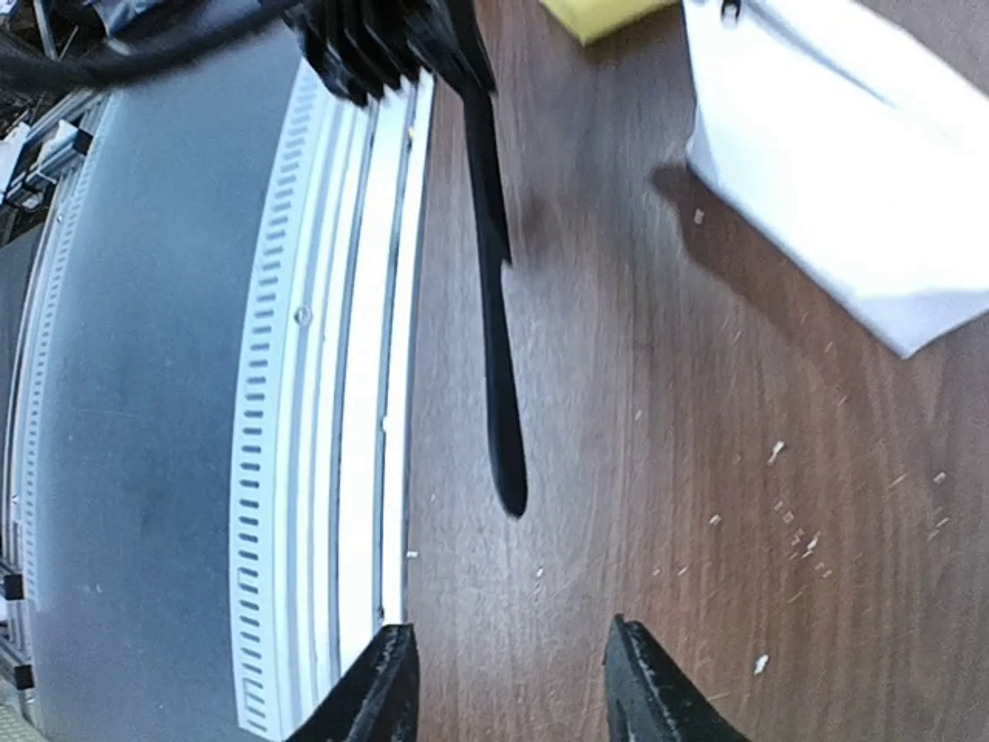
If I tell a helper to swap the yellow sponge block at (595,23) with the white zip pouch at (839,135), in which direction would they carry the yellow sponge block at (595,23) across the image, right or left?
(A) right
(B) left
(A) right

If pixel rows were numbered from the bottom of the photo upward, which of the white zip pouch at (839,135) or the yellow sponge block at (595,23) would sit on a lower-numbered row?
(A) the white zip pouch
(B) the yellow sponge block
(A) the white zip pouch

When handing tools across in bottom-to-top image order, which of the yellow sponge block at (595,23) or the white zip pouch at (839,135) passes over first?
(A) the yellow sponge block
(B) the white zip pouch
(B) the white zip pouch

In image pixel coordinates, with x growing rightward, does the yellow sponge block at (595,23) have a larger x value than the white zip pouch at (839,135)?
(A) no
(B) yes
(A) no

